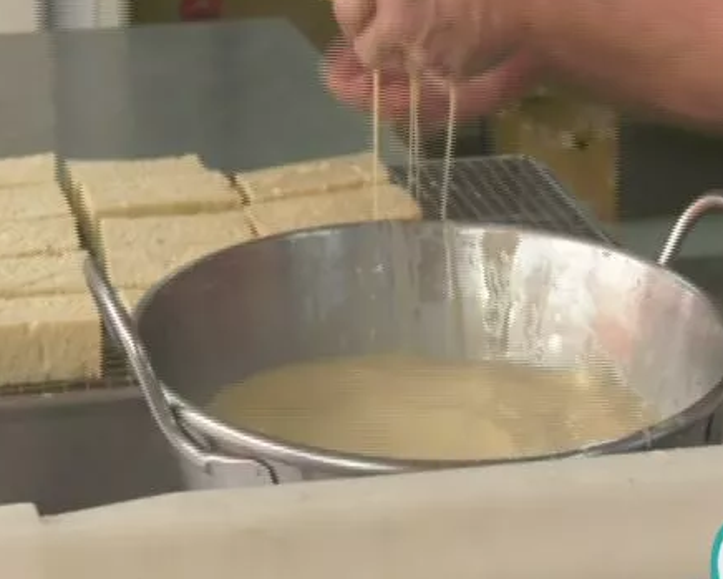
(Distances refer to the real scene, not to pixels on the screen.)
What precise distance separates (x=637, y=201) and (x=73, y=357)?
1.19 metres

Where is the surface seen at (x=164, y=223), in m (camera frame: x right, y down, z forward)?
(-0.12, -0.04, 0.98)

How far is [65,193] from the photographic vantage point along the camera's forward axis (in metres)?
1.05

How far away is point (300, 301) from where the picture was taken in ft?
2.54

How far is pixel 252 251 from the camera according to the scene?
76 cm

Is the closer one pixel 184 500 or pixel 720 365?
pixel 184 500

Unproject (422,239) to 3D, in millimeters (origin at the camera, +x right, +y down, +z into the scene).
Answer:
(28, -23, 776)

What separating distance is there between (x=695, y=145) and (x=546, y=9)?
4.26ft

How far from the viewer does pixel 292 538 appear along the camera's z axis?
1.66 ft

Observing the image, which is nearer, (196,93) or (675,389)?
(675,389)

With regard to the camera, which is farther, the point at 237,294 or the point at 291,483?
the point at 237,294

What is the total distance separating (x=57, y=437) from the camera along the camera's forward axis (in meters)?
0.77

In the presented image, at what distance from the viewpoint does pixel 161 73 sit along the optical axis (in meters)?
1.41

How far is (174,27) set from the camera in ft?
5.03

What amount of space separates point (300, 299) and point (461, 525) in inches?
10.8

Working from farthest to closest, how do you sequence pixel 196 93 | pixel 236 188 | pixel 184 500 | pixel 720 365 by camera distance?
pixel 196 93 > pixel 236 188 > pixel 720 365 > pixel 184 500

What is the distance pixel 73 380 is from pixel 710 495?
1.20 feet

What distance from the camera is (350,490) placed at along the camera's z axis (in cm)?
52

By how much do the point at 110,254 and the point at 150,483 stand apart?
0.64 ft

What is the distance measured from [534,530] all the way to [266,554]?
83 millimetres

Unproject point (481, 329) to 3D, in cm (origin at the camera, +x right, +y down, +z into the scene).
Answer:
(6, 2, 79)

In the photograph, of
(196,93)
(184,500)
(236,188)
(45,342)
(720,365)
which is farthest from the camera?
(196,93)

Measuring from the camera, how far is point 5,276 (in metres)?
0.89
